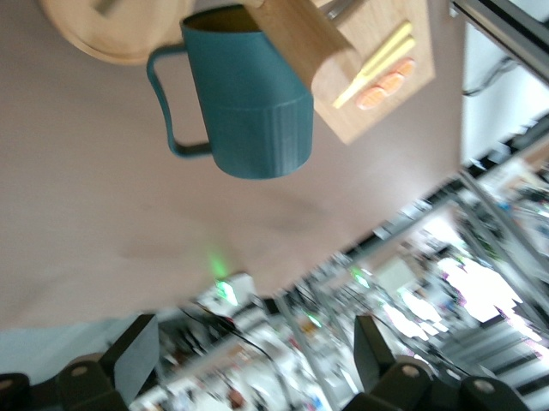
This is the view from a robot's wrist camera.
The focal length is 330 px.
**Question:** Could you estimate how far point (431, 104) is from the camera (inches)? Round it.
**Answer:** around 34in

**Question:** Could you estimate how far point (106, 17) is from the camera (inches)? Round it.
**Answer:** around 13in

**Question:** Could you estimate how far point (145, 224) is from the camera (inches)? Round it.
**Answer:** around 27in

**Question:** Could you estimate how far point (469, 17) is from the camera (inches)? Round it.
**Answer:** around 21in

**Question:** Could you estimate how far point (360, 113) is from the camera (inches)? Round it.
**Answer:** around 28in

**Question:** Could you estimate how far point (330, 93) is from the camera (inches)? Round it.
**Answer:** around 6in

